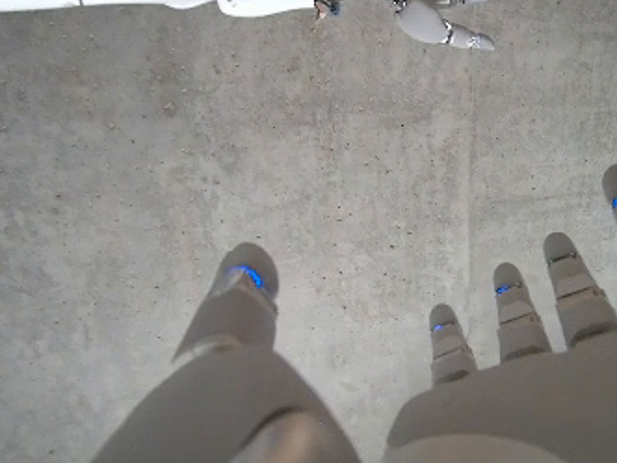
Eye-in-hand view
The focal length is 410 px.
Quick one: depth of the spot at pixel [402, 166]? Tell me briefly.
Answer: Roughly 985 mm.
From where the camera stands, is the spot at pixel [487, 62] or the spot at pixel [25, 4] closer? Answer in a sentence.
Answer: I'd say the spot at pixel [25, 4].
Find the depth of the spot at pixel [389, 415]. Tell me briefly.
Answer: 1152 mm.
